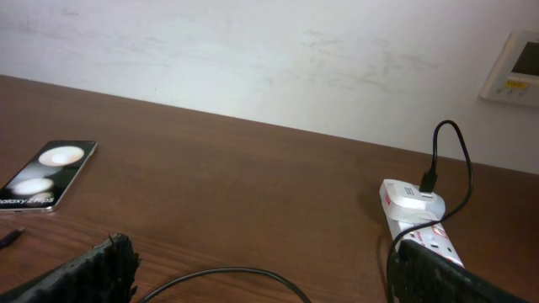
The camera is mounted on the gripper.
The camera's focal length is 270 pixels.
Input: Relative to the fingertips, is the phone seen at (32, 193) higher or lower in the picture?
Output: Higher.
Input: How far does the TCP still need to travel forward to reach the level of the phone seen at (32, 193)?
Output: About 0.208 m.
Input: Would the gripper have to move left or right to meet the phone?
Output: Left.
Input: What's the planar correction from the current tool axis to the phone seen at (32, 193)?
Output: Left 0.291 m / down 0.115 m.
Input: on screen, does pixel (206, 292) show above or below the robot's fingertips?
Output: Below.
